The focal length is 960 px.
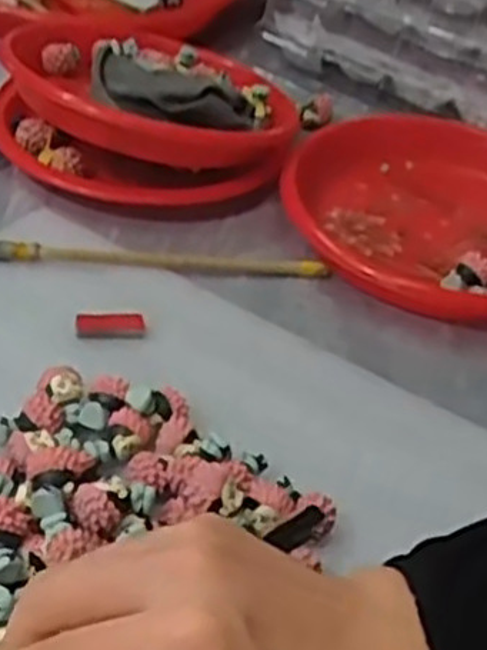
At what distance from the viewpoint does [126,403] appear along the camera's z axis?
407 mm

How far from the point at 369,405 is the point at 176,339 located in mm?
96

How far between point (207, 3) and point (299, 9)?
0.495ft

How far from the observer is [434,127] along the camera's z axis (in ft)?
2.061

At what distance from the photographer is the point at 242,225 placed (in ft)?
1.824

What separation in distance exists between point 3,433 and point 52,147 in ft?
0.744

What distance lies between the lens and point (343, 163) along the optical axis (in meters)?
0.605

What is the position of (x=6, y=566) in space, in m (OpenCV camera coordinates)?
(-0.083, 0.085, 0.329)

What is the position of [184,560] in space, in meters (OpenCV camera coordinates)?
(-0.016, 0.063, 0.252)

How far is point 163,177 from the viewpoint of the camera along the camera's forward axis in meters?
0.550

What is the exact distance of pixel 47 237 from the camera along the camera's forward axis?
517mm

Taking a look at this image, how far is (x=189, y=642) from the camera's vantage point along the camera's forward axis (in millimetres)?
234

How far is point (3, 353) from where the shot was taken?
44.9 centimetres

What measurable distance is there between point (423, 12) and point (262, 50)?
0.115 metres

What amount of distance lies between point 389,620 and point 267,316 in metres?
0.235

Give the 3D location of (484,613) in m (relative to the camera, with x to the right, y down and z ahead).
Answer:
(0.070, 0.084, 0.283)

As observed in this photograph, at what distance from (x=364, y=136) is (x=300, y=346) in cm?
19.5

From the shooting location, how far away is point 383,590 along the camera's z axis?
29.0 cm
